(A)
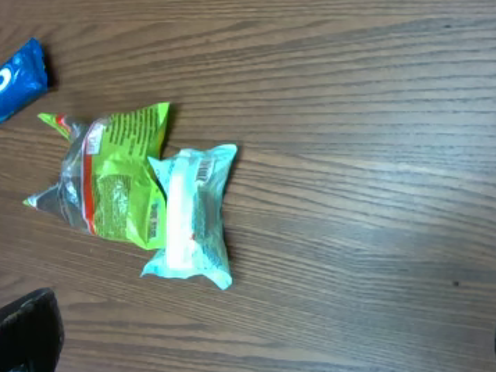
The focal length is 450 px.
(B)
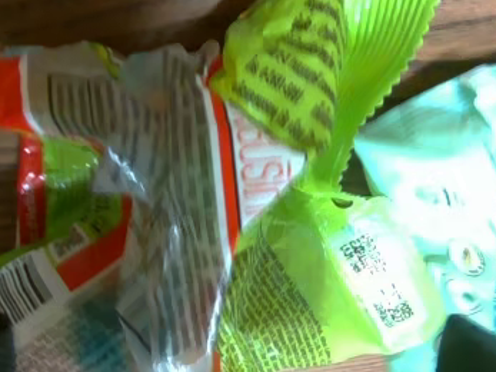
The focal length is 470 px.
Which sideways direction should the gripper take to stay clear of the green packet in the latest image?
left

